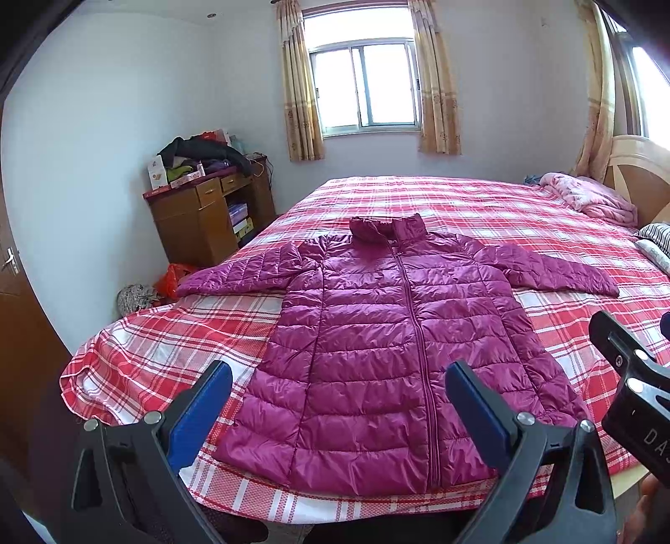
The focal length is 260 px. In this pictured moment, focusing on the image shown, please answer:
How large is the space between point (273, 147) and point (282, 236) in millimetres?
2029

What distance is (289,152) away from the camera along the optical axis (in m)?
2.269

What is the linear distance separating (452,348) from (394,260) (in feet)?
0.798

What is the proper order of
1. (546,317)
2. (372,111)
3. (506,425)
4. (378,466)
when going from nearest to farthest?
(506,425) < (378,466) < (546,317) < (372,111)

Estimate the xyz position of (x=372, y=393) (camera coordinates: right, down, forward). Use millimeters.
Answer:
(41, 121, 283)

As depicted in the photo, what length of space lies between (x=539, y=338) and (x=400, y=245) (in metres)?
0.355

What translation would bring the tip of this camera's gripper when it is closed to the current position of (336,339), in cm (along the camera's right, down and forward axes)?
(-0.2, 3.4, 21.9)

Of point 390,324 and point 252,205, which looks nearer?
point 390,324

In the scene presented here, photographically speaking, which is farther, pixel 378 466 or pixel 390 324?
pixel 390 324

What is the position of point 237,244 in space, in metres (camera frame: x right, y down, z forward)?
(-0.827, -0.373, 2.011)

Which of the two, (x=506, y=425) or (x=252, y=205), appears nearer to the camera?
(x=506, y=425)

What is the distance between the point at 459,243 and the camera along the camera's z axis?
1.763 ft

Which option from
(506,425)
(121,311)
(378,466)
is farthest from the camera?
(121,311)

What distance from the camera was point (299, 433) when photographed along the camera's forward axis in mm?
252

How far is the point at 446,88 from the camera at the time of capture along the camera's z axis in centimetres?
155.0

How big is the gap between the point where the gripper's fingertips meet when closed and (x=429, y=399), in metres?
0.186

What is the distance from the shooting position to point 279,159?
2.330m

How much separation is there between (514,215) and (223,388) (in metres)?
1.022

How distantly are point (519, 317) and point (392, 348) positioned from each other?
20.8cm

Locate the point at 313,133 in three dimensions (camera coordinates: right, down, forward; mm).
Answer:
(-226, -1435, 2067)

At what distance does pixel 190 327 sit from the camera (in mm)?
424

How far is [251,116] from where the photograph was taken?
209.7 centimetres

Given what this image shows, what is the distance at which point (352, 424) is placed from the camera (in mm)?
256

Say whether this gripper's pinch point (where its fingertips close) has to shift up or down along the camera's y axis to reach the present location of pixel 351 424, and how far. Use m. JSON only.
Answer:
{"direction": "down", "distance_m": 0.113}

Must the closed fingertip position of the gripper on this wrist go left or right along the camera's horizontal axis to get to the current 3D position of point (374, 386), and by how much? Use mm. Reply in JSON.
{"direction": "right", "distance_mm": 43}

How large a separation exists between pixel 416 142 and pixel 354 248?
2.005m

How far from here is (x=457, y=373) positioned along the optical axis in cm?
9.4
